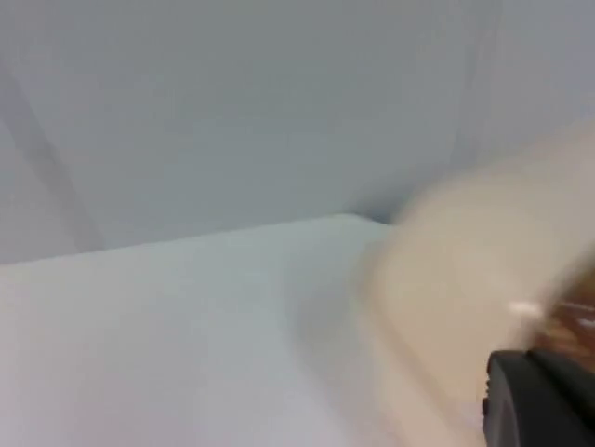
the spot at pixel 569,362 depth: 10.8 cm.
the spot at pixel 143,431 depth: 45.3 cm.
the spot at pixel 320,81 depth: 48.5 cm.
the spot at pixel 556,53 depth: 51.7 cm.
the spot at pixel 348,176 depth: 57.8 cm.
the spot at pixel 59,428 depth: 45.7 cm.
